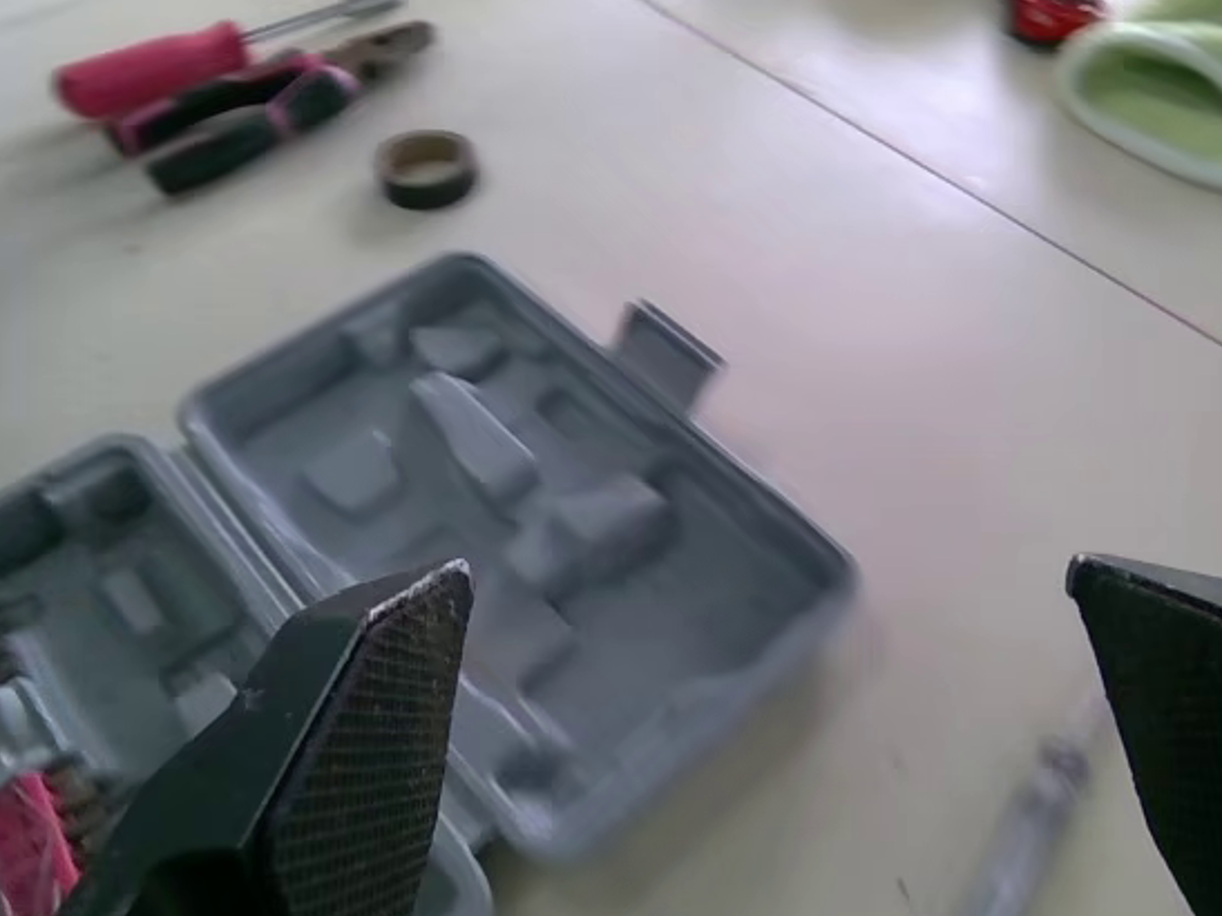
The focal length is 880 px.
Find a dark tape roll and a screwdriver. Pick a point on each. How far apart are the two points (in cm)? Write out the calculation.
Dark tape roll: at (423, 166), depth ≈ 38.0 cm
Screwdriver: at (106, 83), depth ≈ 38.8 cm
Offset across the image ≈ 15.2 cm
Depth offset = 38.8 - 38.0 = 0.8 cm
Distance = sqrt(offset across the image^2 + depth offset^2) = sqrt(15.2^2 + 0.8^2) = 15.2 cm
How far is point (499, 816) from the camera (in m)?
0.20
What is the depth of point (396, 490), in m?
0.28
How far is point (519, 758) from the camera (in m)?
0.22
